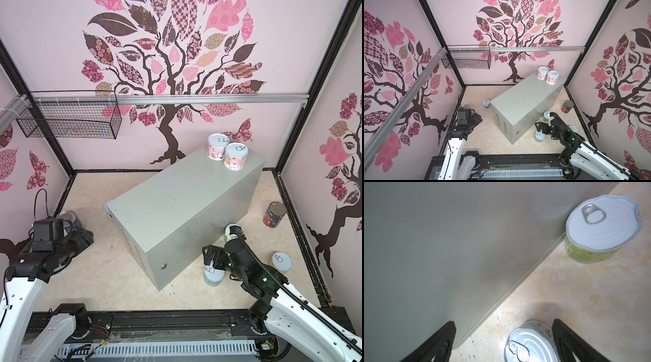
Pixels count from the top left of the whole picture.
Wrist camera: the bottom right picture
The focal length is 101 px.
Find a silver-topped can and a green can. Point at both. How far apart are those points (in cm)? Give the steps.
Silver-topped can: at (530, 343), depth ≈ 13.9 cm
Green can: at (596, 228), depth ≈ 13.2 cm
Offset across the image ≈ 17.0 cm
Depth offset = 13.9 - 13.2 = 0.7 cm
Total distance = sqrt(offset across the image^2 + depth offset^2) = sqrt(17.0^2 + 0.7^2) = 17.0 cm
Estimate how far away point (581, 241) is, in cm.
13.8
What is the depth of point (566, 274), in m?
0.189
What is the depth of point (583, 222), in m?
0.142
